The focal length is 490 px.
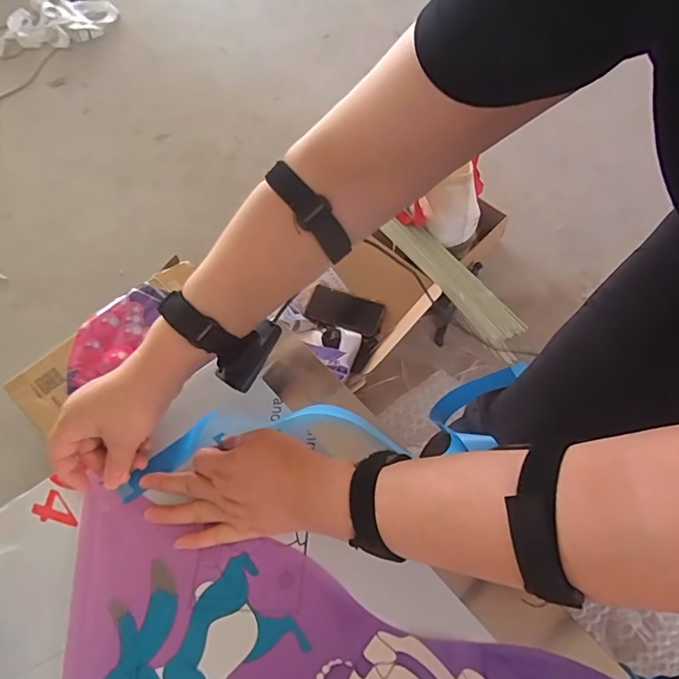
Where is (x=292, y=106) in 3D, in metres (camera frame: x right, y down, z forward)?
(-0.133, -0.658, 1.378)

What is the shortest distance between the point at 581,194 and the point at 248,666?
1.17 meters

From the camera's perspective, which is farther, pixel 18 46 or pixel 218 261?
pixel 18 46

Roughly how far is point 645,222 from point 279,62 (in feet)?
3.61

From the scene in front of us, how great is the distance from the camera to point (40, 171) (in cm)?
123.5

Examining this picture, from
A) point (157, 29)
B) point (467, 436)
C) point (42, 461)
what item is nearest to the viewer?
point (467, 436)

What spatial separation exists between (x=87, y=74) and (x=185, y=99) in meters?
0.31

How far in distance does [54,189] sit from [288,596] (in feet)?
3.94

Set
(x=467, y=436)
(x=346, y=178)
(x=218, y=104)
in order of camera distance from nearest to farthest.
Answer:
(x=346, y=178), (x=467, y=436), (x=218, y=104)

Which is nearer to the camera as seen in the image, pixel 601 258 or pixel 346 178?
pixel 346 178

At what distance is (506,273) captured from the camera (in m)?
1.12

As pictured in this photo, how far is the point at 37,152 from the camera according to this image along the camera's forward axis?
4.140 ft

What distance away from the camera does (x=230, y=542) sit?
41.0 cm

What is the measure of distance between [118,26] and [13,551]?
1659 millimetres

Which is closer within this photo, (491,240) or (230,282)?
(230,282)

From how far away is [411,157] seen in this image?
0.34m

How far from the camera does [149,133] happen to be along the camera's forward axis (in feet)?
4.35

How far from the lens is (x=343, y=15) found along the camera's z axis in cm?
159.5

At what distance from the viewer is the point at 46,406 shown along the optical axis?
0.81 meters

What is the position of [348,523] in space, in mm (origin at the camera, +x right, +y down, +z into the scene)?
(6, 126, 333)

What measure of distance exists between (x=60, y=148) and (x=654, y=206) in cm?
149.6

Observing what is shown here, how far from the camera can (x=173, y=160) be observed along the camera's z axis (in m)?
1.29

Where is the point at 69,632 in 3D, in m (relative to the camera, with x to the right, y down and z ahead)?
(-0.212, 0.230, 0.385)
